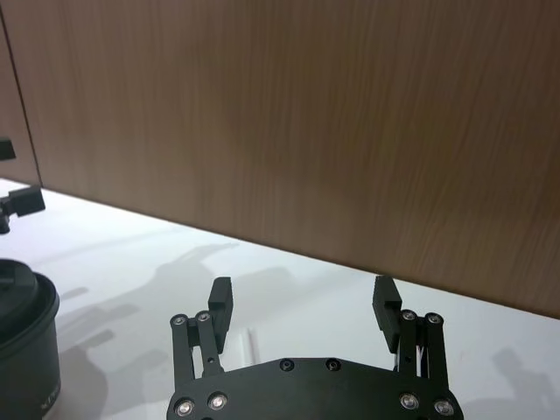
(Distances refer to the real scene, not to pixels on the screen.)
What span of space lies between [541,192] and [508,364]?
0.567ft

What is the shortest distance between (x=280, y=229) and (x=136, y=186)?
0.239 meters

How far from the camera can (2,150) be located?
0.976ft

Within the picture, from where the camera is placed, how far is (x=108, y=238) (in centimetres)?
47.5

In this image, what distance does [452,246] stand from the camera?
1.303ft

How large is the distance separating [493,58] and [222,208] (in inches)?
14.15

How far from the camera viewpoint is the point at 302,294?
1.294 ft

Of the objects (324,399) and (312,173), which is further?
(312,173)

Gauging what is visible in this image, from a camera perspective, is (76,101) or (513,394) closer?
(513,394)

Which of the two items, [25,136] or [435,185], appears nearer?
[435,185]

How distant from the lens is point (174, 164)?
491 millimetres

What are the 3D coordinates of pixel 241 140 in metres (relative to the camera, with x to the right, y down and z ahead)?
(-0.051, -0.089, 0.439)

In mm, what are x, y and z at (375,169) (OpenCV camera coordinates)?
(108, -47, 393)

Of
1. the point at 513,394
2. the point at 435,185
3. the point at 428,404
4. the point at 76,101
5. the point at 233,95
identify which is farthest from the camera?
the point at 76,101

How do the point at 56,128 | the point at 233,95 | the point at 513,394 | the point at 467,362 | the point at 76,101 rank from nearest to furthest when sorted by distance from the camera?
the point at 513,394 < the point at 467,362 < the point at 233,95 < the point at 76,101 < the point at 56,128

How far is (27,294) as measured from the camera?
209 mm

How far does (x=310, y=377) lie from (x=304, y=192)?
13.30 inches

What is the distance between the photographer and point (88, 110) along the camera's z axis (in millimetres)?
506

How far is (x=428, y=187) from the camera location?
1.248 ft

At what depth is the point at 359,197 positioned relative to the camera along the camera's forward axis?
41.4 centimetres

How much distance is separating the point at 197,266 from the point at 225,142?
0.535ft

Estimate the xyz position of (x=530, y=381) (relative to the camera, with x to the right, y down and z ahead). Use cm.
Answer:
(22.9, 15.8, 31.4)

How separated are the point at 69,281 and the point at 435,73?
0.449 meters
